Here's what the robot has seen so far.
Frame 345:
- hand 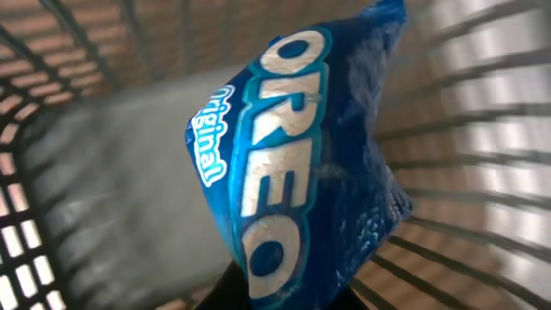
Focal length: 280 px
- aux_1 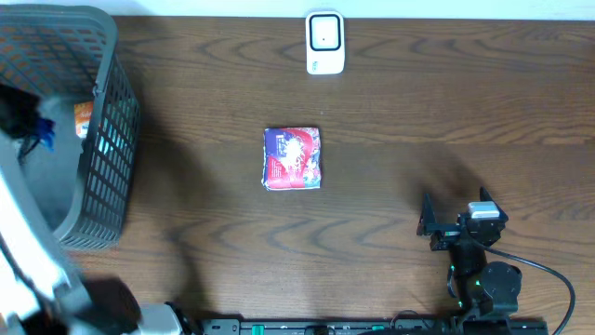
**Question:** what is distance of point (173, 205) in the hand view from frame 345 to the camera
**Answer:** 31.4 cm

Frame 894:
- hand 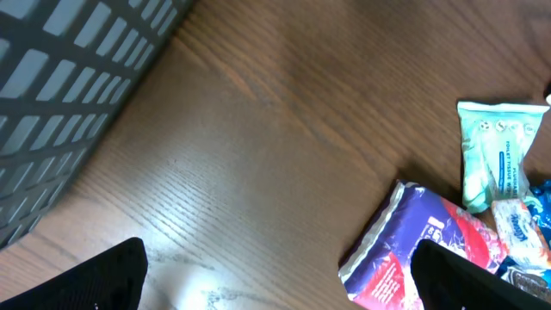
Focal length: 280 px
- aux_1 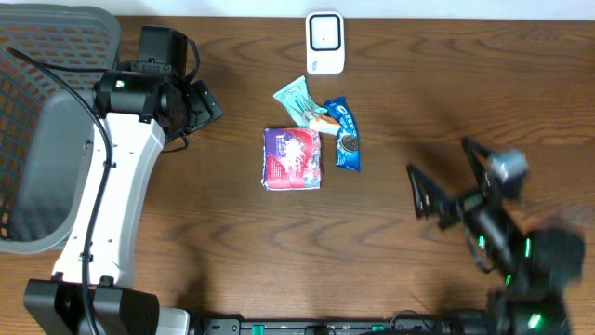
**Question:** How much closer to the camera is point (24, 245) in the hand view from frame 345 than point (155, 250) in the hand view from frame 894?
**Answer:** 6.4 cm

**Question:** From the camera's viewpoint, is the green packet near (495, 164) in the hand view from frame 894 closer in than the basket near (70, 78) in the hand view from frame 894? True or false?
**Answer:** false

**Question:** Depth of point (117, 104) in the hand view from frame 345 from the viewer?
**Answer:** 30.1 cm

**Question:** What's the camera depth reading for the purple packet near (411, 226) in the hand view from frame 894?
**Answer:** 26.8 cm

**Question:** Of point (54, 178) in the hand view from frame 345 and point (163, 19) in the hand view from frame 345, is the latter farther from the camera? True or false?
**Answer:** false

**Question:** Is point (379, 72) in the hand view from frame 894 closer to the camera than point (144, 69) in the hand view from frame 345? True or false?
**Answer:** false

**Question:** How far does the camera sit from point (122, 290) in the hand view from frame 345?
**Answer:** 29.2 cm

